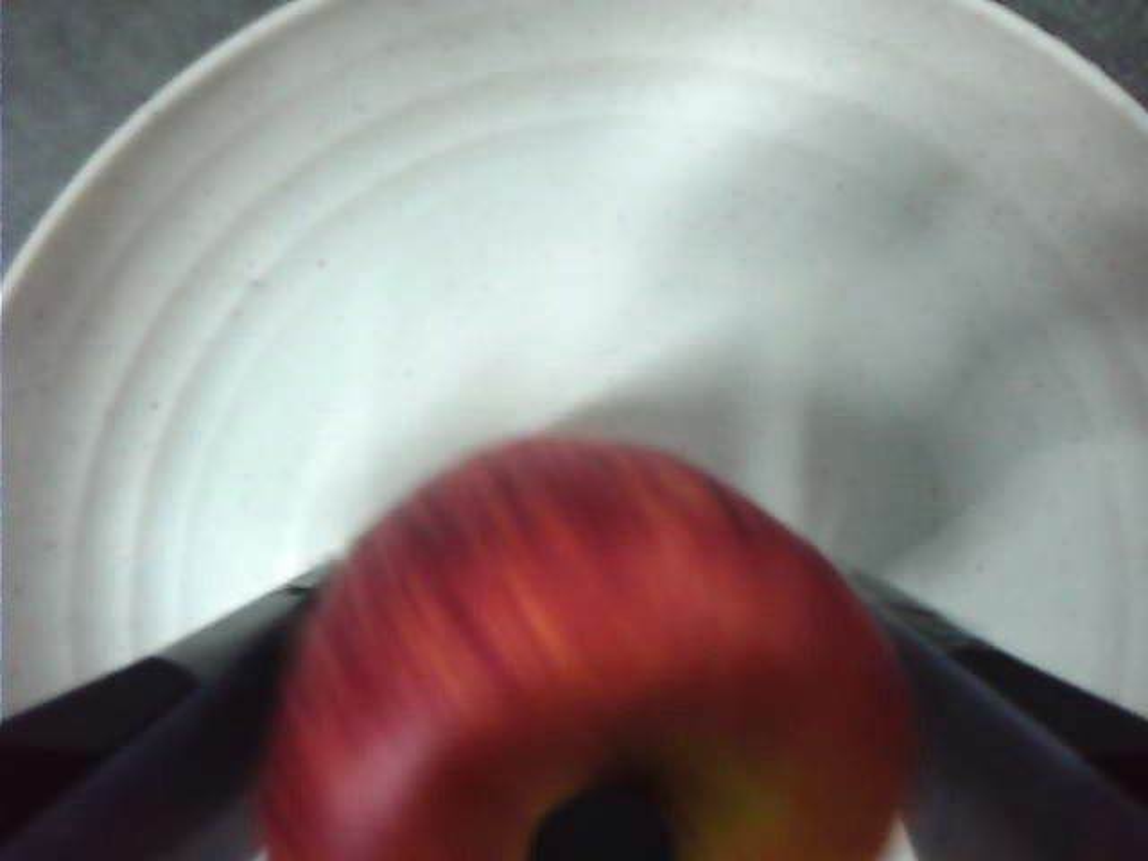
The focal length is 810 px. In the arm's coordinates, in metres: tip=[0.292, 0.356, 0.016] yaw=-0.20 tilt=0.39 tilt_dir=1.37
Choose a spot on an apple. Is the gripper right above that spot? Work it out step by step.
Apple: pixel (592, 666)
Spot straight below the gripper: (587, 584)
Offset right in the picture ≈ -0.001 m
Offset up in the picture ≈ 0.003 m
Picture right, in the arm's axes = (cos(yaw), sin(yaw)) = (cos(-0.20), sin(-0.20)) = (0.980, -0.199)
Picture up, in the arm's axes = (-sin(yaw), cos(yaw)) = (0.199, 0.980)
Move = offset right × picture right + offset up × picture up = -0.001 × (0.980, -0.199) + 0.003 × (0.199, 0.980) = (0.000, 0.003) m
Goal = tip + move = (0.292, 0.356) + (0.000, 0.003) = (0.292, 0.359) m
Distance to move = √(0.000² + 0.003²) = 0.003 m
Lined up (within 0.02 m)? 0.003 < 0.02, so yes
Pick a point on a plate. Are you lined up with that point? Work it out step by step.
Plate: pixel (361, 269)
Spot straight below the gripper: (587, 584)
Offset right in the picture ≈ -0.034 m
Offset up in the picture ≈ 0.048 m
Picture right, in the arm's axes = (cos(yaw), sin(yaw)) = (cos(-0.20), sin(-0.20)) = (0.980, -0.199)
Picture up, in the arm's axes = (-sin(yaw), cos(yaw)) = (0.199, 0.980)
Move = offset right × picture right + offset up × picture up = -0.034 × (0.980, -0.199) + 0.048 × (0.199, 0.980) = (-0.024, 0.054) m
Goal = tip + move = (0.292, 0.356) + (-0.024, 0.054) = (0.268, 0.410) m
Distance to move = √((-0.024)² + 0.054²) = 0.059 m
Lined up (within 0.02 m)? 0.059 ≥ 0.02, so no
